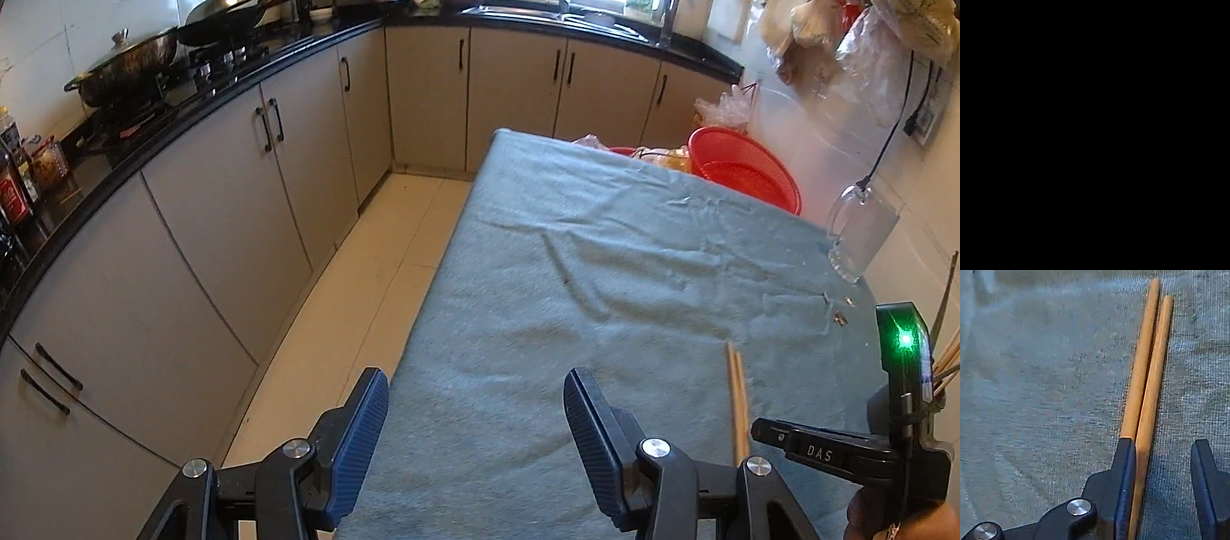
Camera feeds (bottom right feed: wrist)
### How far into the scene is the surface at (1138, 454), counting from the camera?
Roughly 14.2 centimeters from the viewpoint.

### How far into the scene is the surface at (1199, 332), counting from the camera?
Roughly 14.6 centimeters from the viewpoint.

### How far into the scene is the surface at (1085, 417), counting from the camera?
Roughly 16.3 centimeters from the viewpoint.

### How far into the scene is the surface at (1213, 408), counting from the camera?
Roughly 13.6 centimeters from the viewpoint.

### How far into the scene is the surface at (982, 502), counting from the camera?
Roughly 18.0 centimeters from the viewpoint.

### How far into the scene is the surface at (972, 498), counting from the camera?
Roughly 18.4 centimeters from the viewpoint.

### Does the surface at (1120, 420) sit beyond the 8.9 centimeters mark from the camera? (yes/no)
yes

